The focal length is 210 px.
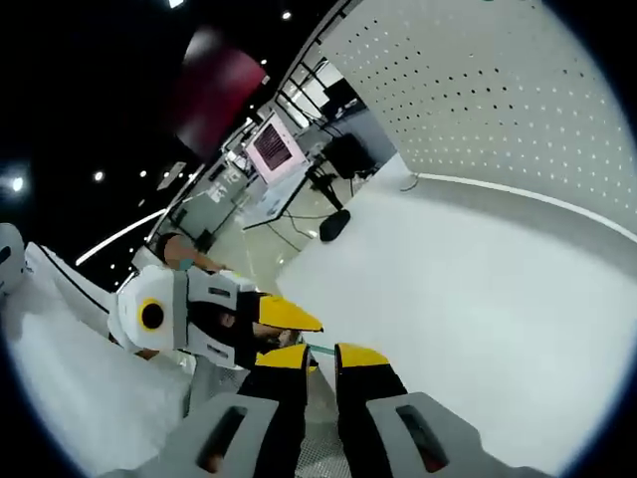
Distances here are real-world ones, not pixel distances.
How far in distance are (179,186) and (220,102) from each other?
5611 millimetres

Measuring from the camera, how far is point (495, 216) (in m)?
0.245

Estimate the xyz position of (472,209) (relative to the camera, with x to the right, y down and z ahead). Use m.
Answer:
(0.255, -0.062, 0.287)

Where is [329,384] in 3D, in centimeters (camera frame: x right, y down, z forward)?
(1.2, 20.4, 26.2)

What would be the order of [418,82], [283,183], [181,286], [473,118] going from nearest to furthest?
[181,286] < [473,118] < [418,82] < [283,183]

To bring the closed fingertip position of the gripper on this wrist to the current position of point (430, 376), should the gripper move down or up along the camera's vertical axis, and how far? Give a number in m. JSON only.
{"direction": "down", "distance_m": 0.094}

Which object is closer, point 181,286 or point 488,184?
point 181,286

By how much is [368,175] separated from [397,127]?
212.0cm

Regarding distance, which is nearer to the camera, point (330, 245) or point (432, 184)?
point (432, 184)

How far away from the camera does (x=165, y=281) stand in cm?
13.6

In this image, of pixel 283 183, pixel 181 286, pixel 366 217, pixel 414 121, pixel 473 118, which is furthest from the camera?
pixel 283 183

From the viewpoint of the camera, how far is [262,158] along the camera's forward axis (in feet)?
2.742

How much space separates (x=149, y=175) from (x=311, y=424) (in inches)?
203.77

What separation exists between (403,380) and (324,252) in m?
0.349

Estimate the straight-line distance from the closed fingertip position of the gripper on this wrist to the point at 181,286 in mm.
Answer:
139

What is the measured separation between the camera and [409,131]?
0.348m

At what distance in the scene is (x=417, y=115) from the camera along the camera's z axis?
0.966ft

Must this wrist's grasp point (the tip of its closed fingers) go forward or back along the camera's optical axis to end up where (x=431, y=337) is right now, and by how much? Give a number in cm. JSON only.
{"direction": "forward", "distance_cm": 9.0}

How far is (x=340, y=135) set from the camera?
2.414 meters

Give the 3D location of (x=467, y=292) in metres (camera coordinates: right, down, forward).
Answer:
(0.187, 0.059, 0.219)

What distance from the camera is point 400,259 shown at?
33.6 centimetres

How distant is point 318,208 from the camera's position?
9.463 ft

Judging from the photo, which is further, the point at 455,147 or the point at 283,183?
the point at 283,183

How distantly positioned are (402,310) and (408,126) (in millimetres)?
335

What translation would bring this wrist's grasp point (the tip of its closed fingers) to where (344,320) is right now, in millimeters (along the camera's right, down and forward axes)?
(27, 66, 203)

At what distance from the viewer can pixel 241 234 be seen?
448.9cm

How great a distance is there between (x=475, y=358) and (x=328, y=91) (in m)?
2.987
